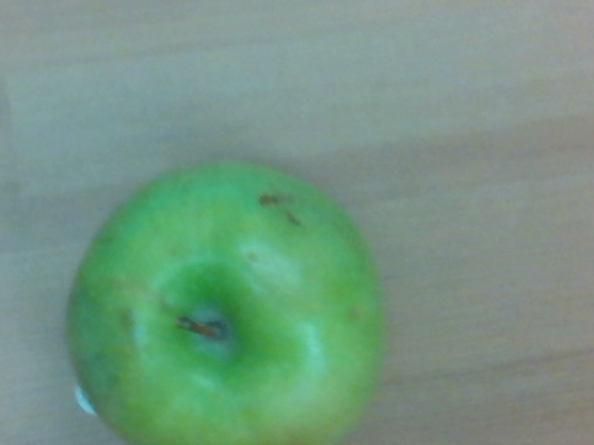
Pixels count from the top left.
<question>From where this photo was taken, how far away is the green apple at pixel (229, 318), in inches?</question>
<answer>~11.6 in</answer>
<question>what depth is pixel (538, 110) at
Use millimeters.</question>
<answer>~367 mm</answer>
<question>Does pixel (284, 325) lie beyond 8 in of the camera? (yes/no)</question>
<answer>yes</answer>
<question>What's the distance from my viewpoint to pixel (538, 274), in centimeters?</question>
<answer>~36.4 cm</answer>
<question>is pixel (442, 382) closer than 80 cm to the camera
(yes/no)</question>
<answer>yes</answer>
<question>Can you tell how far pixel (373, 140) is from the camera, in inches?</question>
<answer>~14.3 in</answer>
